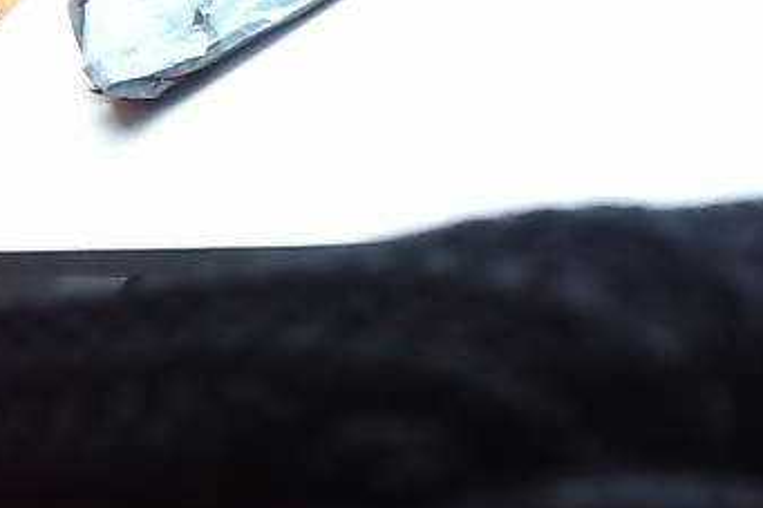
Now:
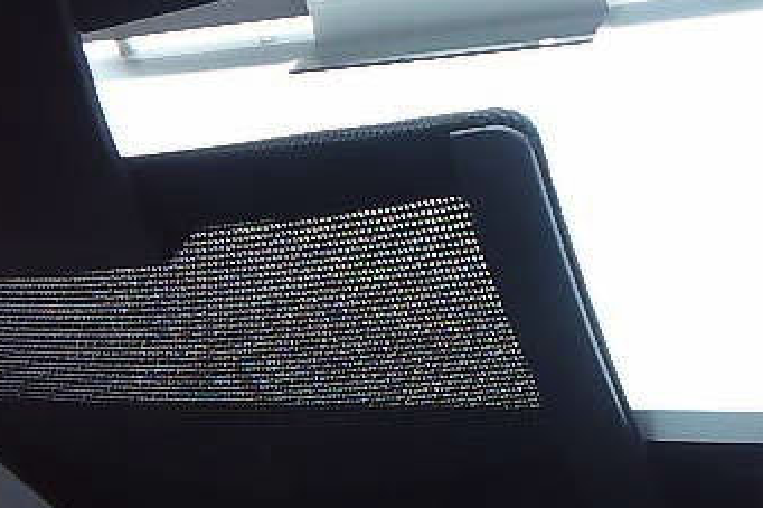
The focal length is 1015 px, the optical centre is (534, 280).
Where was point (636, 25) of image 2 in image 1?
out of view
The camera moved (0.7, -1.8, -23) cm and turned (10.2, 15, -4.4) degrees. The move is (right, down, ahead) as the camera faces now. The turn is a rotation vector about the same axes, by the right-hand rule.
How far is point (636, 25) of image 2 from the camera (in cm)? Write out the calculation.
Match in image 1: out of view, so can't triangulate
Estimated depth ~ 109.1 cm
